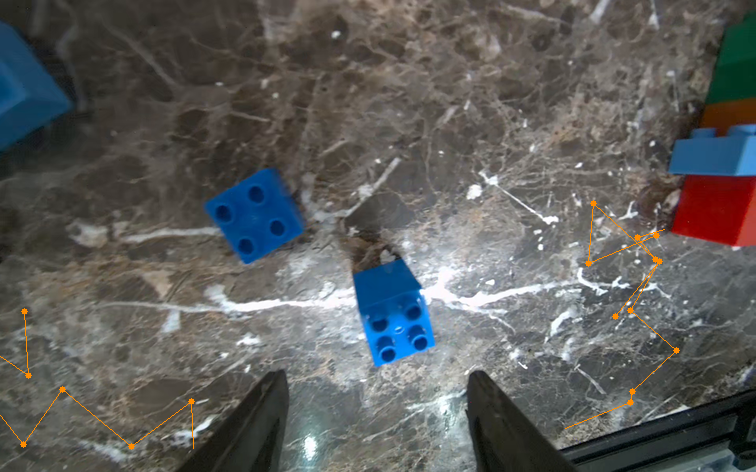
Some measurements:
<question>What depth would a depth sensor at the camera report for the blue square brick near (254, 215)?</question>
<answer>121 mm</answer>
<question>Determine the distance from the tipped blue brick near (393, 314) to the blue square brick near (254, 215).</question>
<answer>76 mm</answer>
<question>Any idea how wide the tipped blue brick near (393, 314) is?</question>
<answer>31 mm</answer>
